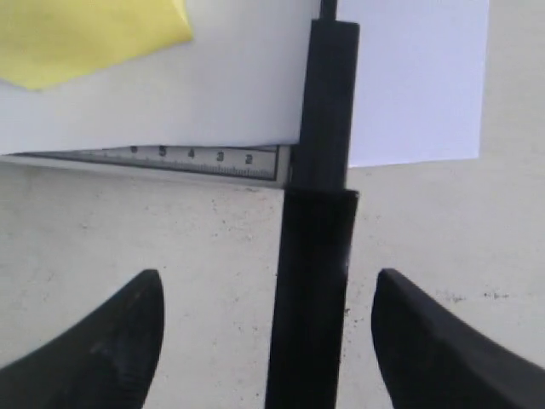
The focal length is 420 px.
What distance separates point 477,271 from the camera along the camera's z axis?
171 mm

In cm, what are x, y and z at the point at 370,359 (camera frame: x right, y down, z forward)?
(4.0, 7.0, 17.3)

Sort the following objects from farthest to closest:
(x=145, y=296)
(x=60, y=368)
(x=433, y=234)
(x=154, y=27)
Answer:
(x=433, y=234) → (x=154, y=27) → (x=145, y=296) → (x=60, y=368)

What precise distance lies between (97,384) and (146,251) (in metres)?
0.11

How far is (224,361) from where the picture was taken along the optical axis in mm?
178

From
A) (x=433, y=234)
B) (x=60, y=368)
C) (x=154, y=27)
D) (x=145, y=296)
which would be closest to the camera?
(x=60, y=368)

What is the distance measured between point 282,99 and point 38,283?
5.38 inches

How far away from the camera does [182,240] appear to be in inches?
7.19

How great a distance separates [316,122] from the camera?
11.5 cm

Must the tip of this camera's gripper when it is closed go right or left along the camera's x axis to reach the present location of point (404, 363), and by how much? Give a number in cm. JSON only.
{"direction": "right", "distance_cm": 3.1}

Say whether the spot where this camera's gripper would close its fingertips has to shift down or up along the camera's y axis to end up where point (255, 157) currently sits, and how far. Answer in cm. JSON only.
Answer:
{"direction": "up", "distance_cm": 4.2}

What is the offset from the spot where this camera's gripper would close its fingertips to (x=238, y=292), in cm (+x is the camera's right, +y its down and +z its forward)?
(-1.3, 1.3, 5.9)

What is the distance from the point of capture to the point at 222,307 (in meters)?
0.18

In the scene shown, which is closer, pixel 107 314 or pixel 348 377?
pixel 107 314

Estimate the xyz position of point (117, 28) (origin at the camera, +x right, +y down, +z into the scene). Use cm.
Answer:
(-4.6, -4.7, 12.7)

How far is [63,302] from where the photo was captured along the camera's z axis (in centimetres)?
18.6

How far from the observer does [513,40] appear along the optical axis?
174mm

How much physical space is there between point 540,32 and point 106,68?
171 mm

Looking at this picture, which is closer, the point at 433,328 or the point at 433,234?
the point at 433,328

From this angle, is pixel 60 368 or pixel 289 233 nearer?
pixel 60 368

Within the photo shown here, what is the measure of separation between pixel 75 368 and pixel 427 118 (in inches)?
6.08

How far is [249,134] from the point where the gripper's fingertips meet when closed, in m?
0.06

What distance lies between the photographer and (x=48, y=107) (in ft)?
0.49

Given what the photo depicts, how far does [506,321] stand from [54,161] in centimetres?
18.3

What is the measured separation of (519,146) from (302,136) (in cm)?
10.8

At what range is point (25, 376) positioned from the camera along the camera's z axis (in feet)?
0.22

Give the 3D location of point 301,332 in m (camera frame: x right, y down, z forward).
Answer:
(0.008, 0.037, 0.108)
